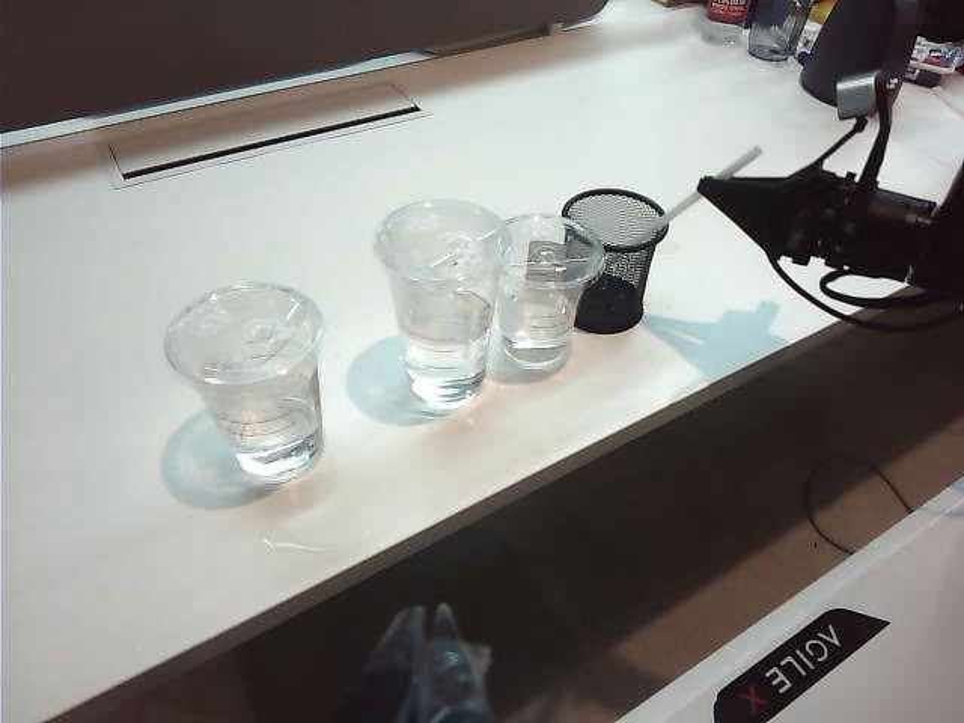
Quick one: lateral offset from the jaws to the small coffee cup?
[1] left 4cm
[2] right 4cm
[2]
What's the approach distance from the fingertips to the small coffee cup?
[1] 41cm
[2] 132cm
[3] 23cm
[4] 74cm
[1]
